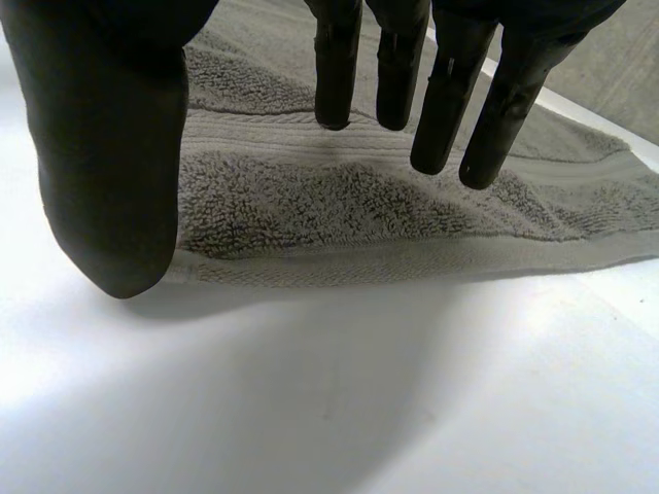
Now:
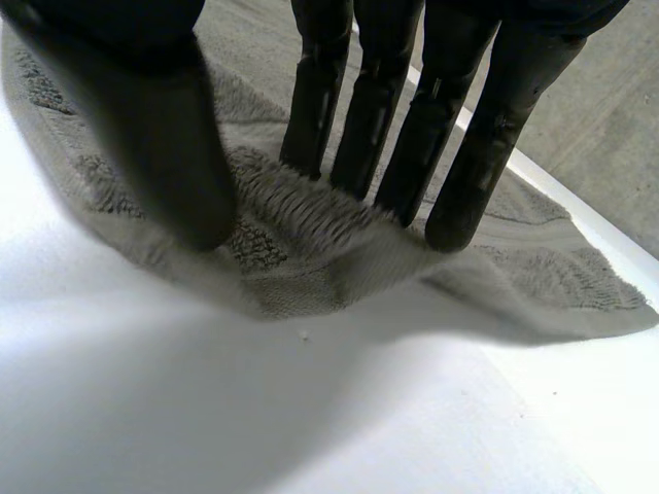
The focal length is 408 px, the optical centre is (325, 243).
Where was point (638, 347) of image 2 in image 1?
out of view
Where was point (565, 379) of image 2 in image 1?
[649, 285]
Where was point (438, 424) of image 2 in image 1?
[545, 320]
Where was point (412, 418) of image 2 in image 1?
[524, 316]
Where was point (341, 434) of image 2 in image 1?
[474, 328]
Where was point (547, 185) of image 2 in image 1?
[597, 126]
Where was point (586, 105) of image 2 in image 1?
[629, 36]
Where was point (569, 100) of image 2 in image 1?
[610, 34]
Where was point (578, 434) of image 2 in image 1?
out of view
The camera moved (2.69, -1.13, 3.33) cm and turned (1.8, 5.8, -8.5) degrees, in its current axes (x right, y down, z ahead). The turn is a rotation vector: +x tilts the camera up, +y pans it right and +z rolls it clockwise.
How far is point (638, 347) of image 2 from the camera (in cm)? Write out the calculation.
Same point in image 1: out of view, so can't triangulate
Depth by eye ≈ 24.1 cm
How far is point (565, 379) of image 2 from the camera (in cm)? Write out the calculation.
Same point in image 1: (649, 285)
Lens distortion: small
Corrected for the turn = (649, 285) rotated by (-1.8, -5.8, 8.5) degrees = (578, 336)
Disparity in y = 336 - 379 = -43 px
Pixels from centre = 336 - 243 = 93 px
Depth = (focal length · move down - pixels from centre · move ahead) / disparity = (408 · (-1.13) - 93 · 3.33) / (-43) = (-461.04 - 309.69) / (-43) = -770.73 / (-43) = 17.9 cm
